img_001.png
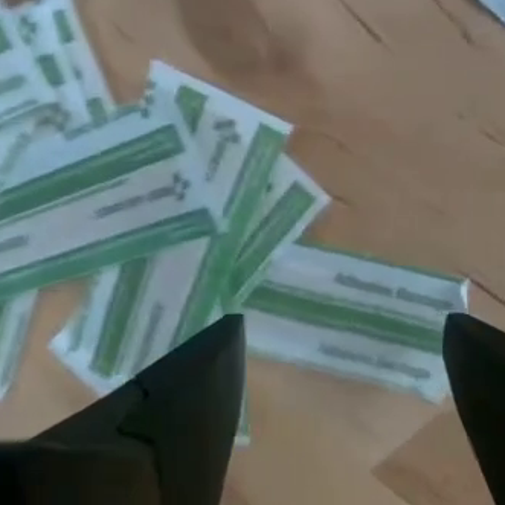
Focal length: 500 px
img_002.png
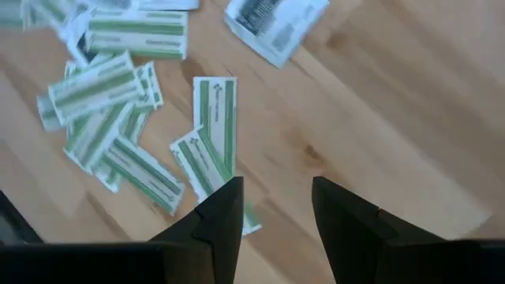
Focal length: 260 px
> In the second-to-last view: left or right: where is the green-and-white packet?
right
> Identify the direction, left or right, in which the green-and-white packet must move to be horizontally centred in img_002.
right
